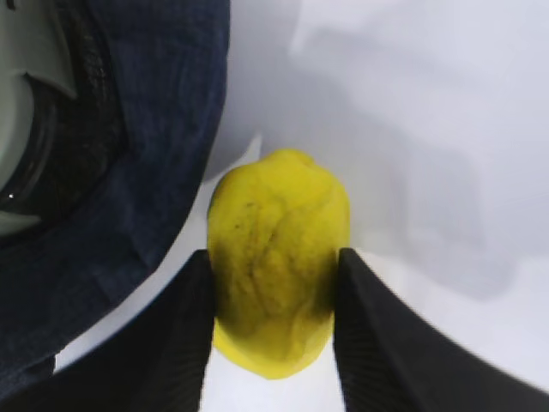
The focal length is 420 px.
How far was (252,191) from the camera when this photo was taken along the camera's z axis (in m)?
0.115

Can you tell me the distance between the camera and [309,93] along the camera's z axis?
0.527 ft

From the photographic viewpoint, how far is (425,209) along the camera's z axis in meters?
0.140

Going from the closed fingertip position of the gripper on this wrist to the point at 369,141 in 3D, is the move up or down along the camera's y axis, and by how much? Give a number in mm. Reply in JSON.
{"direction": "up", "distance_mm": 43}

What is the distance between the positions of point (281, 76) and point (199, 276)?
0.096 meters

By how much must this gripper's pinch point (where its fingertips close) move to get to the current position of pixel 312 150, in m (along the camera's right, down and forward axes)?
(0.015, -0.040, 0.037)

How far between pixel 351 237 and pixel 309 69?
0.065m

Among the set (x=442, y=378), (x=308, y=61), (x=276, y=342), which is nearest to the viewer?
(x=442, y=378)

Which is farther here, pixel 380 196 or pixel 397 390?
pixel 380 196

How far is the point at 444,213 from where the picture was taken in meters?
0.137

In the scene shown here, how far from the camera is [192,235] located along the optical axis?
0.592 feet

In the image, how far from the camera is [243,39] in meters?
0.175

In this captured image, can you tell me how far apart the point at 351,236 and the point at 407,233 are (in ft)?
0.063

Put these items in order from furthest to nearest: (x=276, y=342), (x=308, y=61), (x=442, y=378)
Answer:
(x=308, y=61)
(x=276, y=342)
(x=442, y=378)

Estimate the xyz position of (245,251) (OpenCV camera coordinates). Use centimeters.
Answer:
(-0.8, 1.6, 11.1)

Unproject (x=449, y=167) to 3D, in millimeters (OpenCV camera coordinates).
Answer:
(56, -7, 137)

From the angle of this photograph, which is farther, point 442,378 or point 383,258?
point 383,258

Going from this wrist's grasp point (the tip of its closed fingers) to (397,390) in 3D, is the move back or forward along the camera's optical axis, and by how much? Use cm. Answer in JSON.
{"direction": "back", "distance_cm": 5.8}

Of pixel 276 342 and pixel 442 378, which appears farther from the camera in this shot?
pixel 276 342

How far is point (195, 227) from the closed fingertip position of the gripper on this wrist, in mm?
69

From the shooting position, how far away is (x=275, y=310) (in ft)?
0.359

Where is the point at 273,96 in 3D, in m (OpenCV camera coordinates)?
(-0.001, -0.037, 0.167)

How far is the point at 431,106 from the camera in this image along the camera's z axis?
141 mm

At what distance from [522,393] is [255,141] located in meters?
0.128

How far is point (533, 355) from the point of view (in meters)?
0.125
